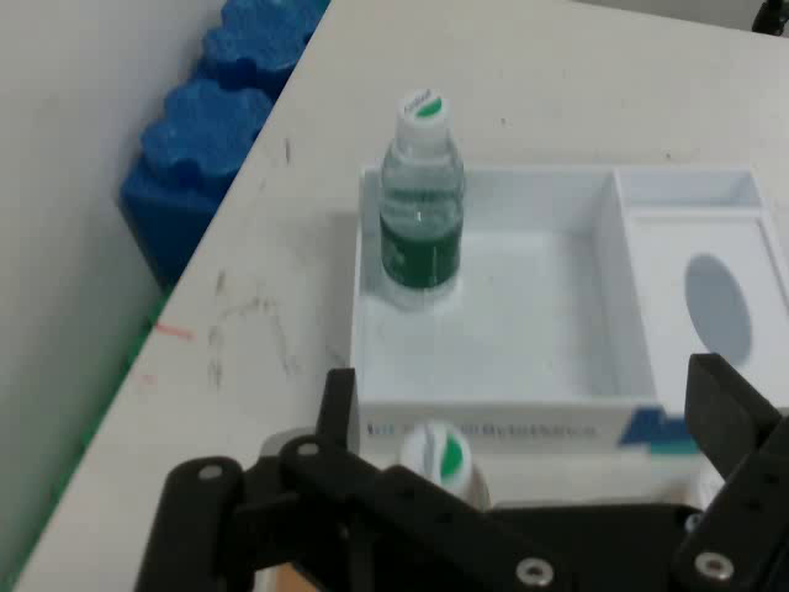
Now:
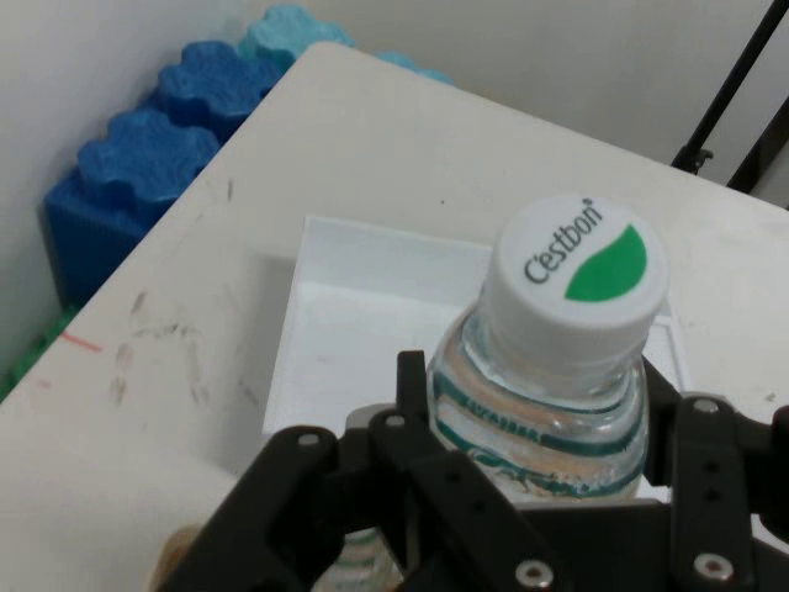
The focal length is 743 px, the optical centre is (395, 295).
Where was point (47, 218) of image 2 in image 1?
[127, 208]
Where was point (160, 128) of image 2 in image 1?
[212, 98]
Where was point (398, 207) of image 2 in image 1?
[459, 137]
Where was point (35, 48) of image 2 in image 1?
[76, 47]
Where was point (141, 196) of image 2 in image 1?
[206, 172]
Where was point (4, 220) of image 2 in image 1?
[87, 218]
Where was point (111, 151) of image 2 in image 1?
[170, 131]
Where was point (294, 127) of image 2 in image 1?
[341, 71]
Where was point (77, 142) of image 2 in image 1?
[138, 128]
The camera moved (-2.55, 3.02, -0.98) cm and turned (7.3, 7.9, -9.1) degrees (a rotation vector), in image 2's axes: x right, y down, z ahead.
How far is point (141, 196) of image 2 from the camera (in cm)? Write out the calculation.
Match in image 1: (206, 172)
Lens distortion: small
With the camera's turn undone = (206, 172) rotated by (-7.3, -7.9, 9.1) degrees = (112, 227)
Parallax in y = 227 - 196 = 31 px
Pixels from centre = 227 - 295 = -68 px
Depth = (focal length * move down - pixels from centre * move ahead) / parallax = (743 * 3.02 - (-68) * (-0.98)) / 31 = (2243.86 - 66.64) / 31 = 2177.22 / 31 = 70.2 cm
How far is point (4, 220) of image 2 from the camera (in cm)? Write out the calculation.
Match in image 1: (87, 218)
Lens distortion: small
With the camera's turn undone = (87, 218) rotated by (-7.3, -7.9, 9.1) degrees = (-27, 252)
Parallax in y = 252 - 220 = 32 px
Pixels from centre = 252 - 295 = -43 px
Depth = (focal length * move down - pixels from centre * move ahead) / parallax = (743 * 3.02 - (-43) * (-0.98)) / 32 = (2243.86 - 42.14) / 32 = 2201.72 / 32 = 68.8 cm
